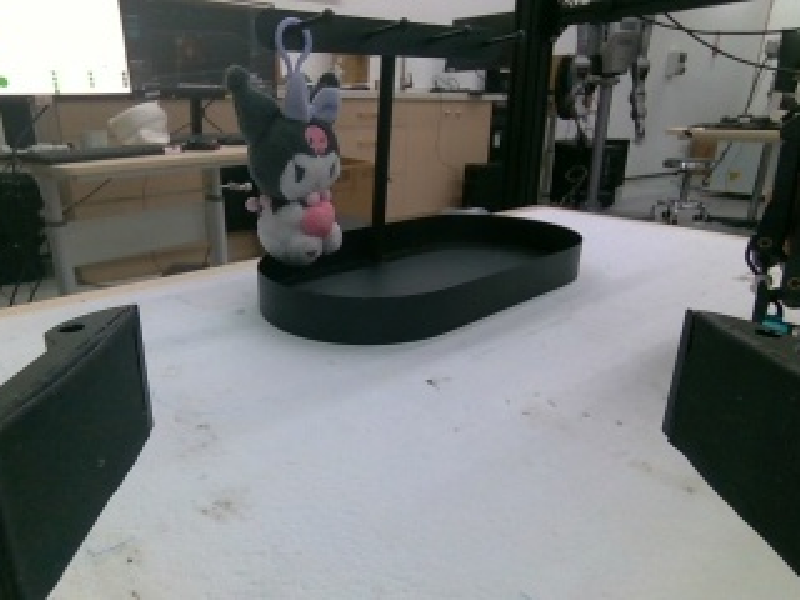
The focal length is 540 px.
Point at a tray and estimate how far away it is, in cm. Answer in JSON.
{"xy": [421, 276], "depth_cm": 45.6}
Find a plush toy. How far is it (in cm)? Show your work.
Location: (296, 158)
Opposite edges: (248, 150), (334, 135)
Apparent size = √((334 − 248)² + (150 − 135)²) = 87 px
Real size ≈ 5.9 cm
Depth = focal length × real size ÷ apparent size = 540 × 5.9 ÷ 87 = 36.6 cm
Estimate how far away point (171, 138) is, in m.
1.891
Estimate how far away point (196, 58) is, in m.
1.839
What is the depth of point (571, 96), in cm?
342.2
